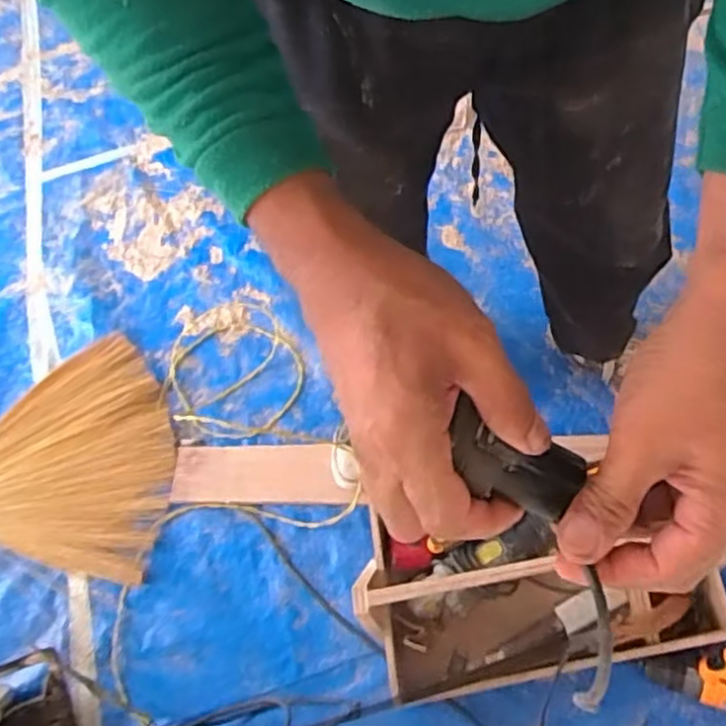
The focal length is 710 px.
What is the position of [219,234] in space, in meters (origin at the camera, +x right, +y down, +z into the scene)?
(-0.268, -0.259, 1.400)

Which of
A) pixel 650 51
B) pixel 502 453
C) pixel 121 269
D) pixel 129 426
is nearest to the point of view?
pixel 502 453

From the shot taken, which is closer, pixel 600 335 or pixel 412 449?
pixel 412 449

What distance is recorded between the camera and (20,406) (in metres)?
1.32

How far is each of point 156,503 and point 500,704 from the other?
59.8cm

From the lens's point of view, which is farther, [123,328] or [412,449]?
[123,328]

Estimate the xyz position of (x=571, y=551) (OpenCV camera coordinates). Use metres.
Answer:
(0.098, 0.084, 0.331)

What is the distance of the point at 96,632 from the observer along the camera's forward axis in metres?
1.17

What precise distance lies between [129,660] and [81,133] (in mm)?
1022

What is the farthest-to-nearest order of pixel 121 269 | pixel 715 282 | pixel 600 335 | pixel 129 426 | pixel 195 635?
pixel 121 269 > pixel 129 426 > pixel 195 635 > pixel 600 335 > pixel 715 282

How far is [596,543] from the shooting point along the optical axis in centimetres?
32.7

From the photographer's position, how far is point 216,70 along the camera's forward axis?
1.070ft

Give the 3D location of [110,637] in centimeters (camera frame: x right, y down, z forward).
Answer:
(-35.3, 38.3, 116.7)

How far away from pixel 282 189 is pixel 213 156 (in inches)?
1.40

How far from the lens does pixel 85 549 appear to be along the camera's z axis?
120.8 cm

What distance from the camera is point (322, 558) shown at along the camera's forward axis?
3.817 ft

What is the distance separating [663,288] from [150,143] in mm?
1073

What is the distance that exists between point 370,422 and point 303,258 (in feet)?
0.27

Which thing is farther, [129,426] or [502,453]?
[129,426]

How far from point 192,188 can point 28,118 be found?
0.43m

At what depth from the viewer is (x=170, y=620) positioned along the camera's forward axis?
115.8 cm

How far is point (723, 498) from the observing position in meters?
0.30

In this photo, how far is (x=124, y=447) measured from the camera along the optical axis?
1248mm
